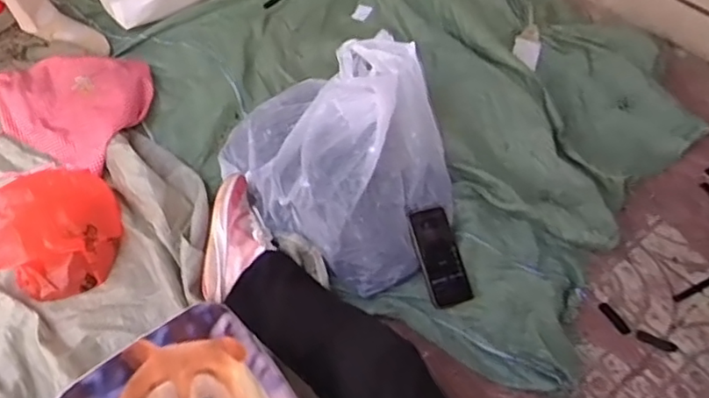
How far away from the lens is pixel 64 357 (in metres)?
0.93

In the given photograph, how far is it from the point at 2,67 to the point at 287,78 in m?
0.65

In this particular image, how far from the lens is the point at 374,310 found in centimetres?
106.2

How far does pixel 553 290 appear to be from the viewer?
110.6 cm

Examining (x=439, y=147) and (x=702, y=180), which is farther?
(x=702, y=180)

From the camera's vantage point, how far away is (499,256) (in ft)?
3.87

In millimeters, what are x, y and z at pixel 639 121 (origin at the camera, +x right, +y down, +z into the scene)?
(598, -174, 1421)

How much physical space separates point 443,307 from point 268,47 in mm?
698

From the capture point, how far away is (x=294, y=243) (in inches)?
41.97

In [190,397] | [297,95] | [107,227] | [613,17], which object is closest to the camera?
[190,397]

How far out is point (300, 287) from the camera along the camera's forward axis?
856mm

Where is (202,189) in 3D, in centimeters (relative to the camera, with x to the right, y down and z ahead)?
(-29.0, -1.7, 112.0)

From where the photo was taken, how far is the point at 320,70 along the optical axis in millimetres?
1405

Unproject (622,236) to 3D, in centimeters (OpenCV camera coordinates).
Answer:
(49.2, 6.4, 126.3)

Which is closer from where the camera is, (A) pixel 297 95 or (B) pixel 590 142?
(A) pixel 297 95

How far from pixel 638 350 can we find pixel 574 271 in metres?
0.15

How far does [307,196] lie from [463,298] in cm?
32.2

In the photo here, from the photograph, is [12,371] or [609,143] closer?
[12,371]

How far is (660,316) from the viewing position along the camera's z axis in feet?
3.83

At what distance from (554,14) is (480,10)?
0.742 ft

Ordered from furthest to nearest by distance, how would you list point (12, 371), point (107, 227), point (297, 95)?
point (297, 95), point (107, 227), point (12, 371)

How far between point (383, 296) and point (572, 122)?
68.0 centimetres

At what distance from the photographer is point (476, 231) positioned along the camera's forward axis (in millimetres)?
1164
